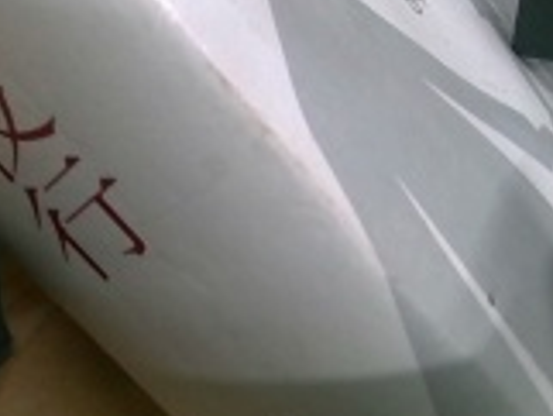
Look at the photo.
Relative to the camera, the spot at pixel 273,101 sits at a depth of 70 millimeters.
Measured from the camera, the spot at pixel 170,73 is 65 millimeters away.
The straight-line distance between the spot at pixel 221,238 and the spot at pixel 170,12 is 21 millimeters.
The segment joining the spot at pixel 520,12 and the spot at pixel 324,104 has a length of 72 millimeters.
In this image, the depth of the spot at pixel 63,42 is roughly 64 millimeters.
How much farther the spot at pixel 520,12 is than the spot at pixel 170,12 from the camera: 68 millimeters.
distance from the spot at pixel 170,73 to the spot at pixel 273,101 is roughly 10 millimeters
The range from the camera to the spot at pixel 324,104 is 76 millimeters.
